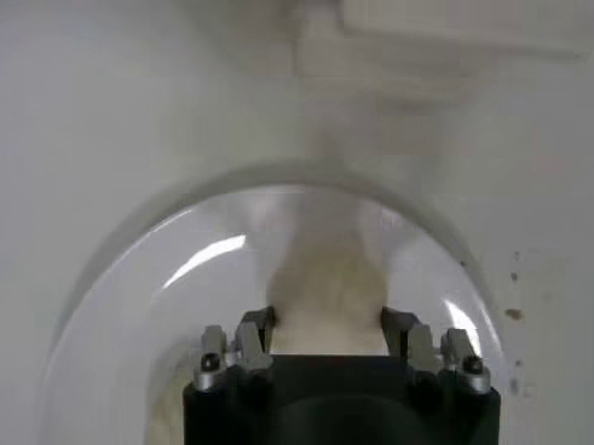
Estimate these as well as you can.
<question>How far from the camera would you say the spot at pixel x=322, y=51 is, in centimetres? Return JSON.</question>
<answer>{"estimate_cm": 30.8}</answer>
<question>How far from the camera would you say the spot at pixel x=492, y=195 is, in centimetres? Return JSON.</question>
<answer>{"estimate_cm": 32.5}</answer>
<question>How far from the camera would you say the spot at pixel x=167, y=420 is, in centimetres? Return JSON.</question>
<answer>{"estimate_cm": 26.8}</answer>
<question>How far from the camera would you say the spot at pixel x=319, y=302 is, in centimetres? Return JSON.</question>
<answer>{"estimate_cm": 28.5}</answer>
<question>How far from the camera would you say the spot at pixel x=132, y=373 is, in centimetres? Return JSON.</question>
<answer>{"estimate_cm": 26.7}</answer>
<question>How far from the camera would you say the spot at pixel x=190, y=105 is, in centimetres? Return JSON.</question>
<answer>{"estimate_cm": 30.0}</answer>
